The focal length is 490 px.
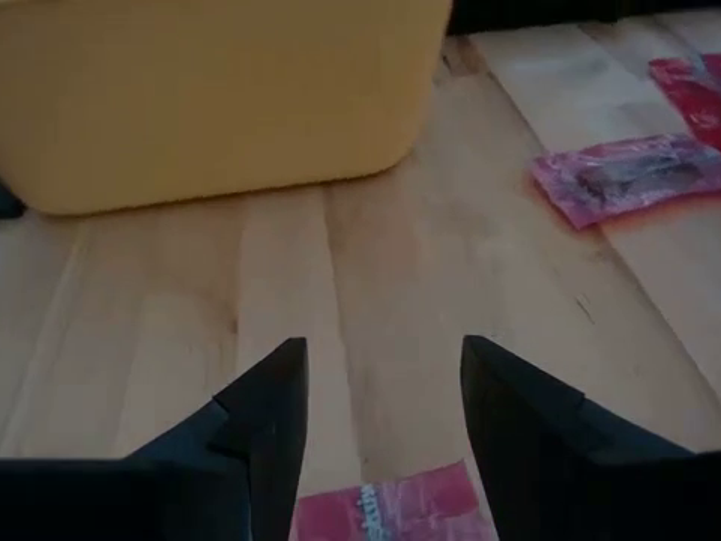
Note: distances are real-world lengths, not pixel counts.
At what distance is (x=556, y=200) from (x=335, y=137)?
0.122 metres

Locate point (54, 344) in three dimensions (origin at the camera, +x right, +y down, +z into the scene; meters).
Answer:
(-0.139, 0.034, 0.211)

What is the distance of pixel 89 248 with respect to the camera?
25.2 cm

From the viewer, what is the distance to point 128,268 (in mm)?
242

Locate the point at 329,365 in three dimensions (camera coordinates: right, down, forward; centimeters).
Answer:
(-1.3, 4.0, 20.3)

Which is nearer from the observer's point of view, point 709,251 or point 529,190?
point 709,251

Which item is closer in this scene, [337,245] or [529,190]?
[337,245]

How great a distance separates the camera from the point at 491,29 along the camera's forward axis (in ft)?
1.358

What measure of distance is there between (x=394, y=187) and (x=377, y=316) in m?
0.092

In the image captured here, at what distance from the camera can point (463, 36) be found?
410 millimetres

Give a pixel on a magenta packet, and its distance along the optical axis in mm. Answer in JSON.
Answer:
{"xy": [397, 504], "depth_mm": 165}

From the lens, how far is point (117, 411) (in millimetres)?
189

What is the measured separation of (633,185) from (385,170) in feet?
0.439

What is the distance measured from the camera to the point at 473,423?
95 millimetres

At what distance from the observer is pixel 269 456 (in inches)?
2.77

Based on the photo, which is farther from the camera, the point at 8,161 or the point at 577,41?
the point at 577,41

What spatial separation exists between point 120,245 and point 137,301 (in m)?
0.044

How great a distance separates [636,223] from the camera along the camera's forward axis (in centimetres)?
25.7
